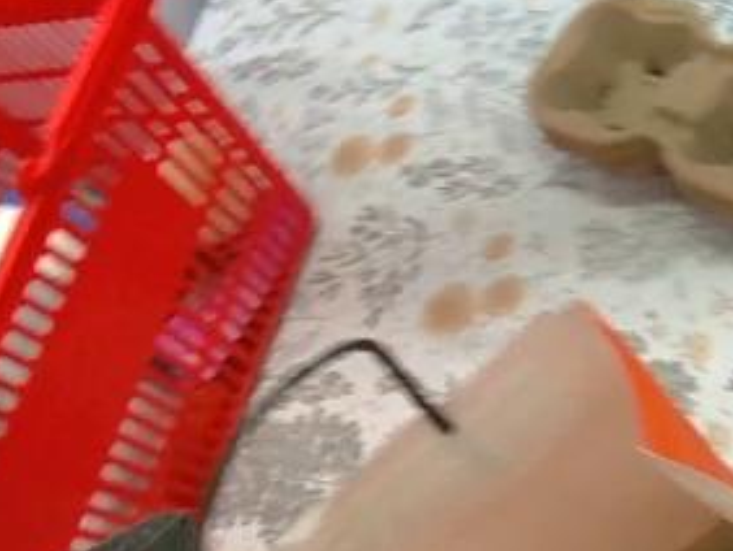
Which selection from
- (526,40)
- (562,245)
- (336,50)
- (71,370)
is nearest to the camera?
(71,370)

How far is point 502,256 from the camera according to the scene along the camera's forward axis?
685 millimetres

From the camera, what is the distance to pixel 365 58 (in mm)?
860

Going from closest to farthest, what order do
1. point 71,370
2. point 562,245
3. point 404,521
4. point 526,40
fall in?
1. point 404,521
2. point 71,370
3. point 562,245
4. point 526,40

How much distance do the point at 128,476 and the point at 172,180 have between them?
0.620 feet

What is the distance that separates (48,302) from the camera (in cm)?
60.6

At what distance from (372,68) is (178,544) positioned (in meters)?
0.738

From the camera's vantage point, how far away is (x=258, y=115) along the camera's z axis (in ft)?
2.965

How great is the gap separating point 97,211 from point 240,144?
133mm

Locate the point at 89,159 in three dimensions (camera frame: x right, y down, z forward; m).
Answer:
(-0.154, -0.063, 0.609)

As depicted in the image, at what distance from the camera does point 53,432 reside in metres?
0.602

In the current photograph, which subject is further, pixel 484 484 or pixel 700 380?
pixel 700 380

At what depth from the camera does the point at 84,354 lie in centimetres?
61.5

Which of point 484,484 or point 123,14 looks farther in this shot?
point 123,14

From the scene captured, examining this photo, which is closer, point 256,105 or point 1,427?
point 1,427

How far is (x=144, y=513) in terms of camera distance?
0.666m

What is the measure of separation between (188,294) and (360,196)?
164 mm

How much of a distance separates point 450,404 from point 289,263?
0.444 metres

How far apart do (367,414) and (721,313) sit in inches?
9.57

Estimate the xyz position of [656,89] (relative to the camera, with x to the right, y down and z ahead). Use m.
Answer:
(0.183, -0.117, 0.645)

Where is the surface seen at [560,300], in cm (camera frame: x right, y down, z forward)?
(12.3, 1.6, 64.3)

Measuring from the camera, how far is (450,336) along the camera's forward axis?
678mm

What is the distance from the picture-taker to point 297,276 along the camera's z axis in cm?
78.3
